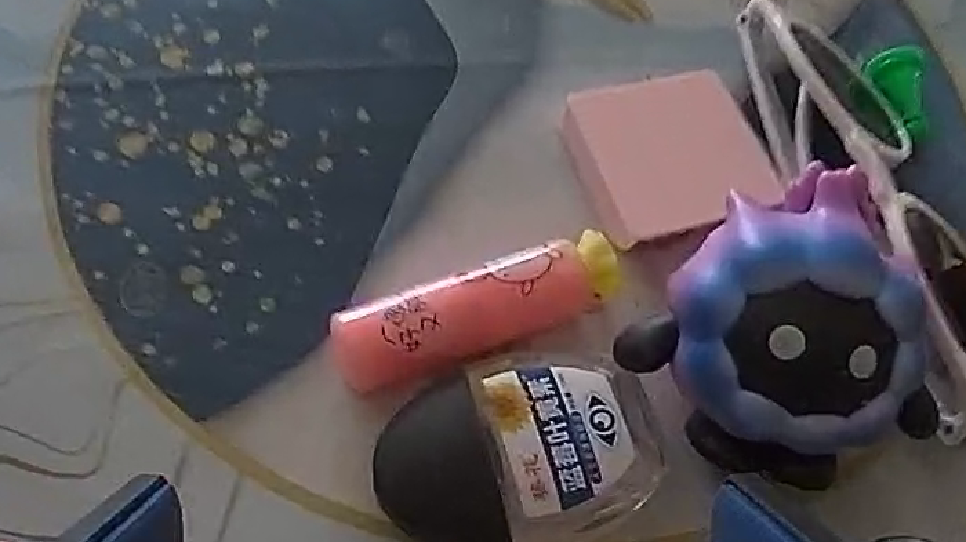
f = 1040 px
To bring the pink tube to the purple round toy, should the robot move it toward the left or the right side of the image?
Right

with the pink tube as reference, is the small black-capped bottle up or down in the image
Down

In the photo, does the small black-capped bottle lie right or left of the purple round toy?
Left

